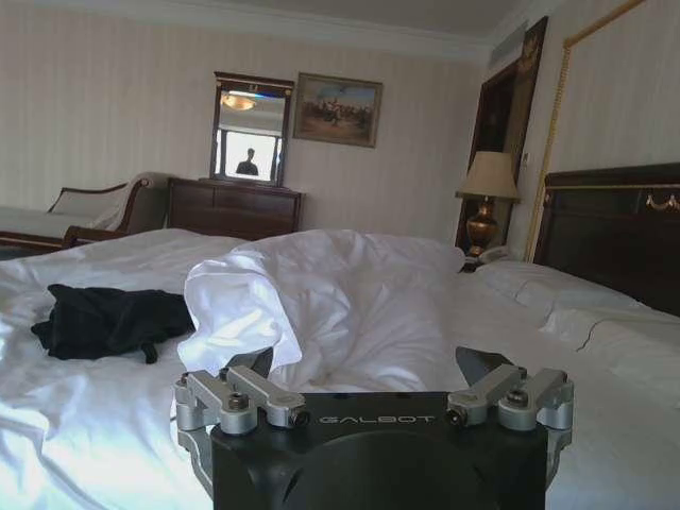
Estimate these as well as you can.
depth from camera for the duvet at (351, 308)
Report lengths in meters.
Around 0.70 metres
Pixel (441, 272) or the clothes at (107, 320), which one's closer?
The clothes at (107, 320)
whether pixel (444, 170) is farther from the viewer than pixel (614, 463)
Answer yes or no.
Yes
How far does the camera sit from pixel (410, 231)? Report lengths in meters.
Around 4.18 metres
